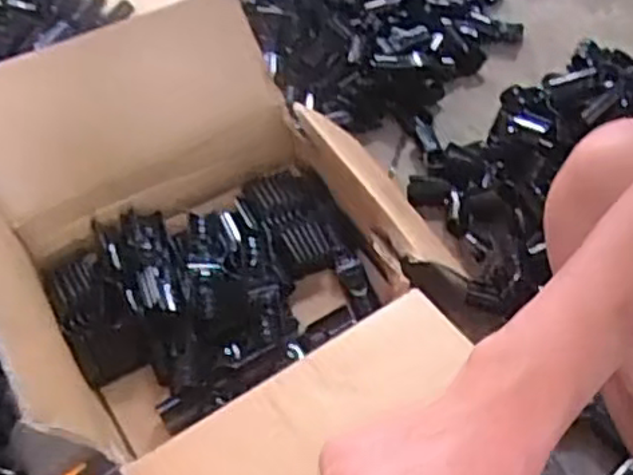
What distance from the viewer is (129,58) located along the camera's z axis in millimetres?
862

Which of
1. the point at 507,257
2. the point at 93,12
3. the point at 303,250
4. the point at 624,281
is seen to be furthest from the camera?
the point at 93,12

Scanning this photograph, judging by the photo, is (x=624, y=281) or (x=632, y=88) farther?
(x=632, y=88)

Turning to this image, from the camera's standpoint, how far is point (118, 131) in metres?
0.897

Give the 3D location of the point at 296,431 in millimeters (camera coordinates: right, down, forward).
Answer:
(-11, 161, 675)

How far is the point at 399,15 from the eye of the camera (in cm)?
115.9

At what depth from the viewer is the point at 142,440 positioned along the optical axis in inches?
32.77

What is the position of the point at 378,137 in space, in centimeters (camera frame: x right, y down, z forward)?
(9.1, -13.7, 108.8)

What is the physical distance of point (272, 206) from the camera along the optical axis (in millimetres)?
932

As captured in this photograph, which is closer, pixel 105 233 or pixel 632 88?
pixel 632 88

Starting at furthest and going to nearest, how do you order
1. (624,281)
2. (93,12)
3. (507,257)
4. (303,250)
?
1. (93,12)
2. (303,250)
3. (507,257)
4. (624,281)

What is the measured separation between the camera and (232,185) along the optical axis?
0.967m

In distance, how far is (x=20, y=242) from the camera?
0.887 meters

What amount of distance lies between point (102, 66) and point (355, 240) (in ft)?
1.007

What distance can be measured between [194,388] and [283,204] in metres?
0.233

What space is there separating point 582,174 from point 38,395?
433mm

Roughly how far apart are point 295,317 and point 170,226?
175 mm

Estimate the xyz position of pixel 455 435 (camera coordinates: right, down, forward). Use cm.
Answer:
(6.2, 8.7, 34.1)

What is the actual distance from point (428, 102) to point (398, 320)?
450 millimetres

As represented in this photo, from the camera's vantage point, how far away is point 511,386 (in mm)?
349

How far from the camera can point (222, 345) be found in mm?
844

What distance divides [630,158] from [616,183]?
0.068 feet
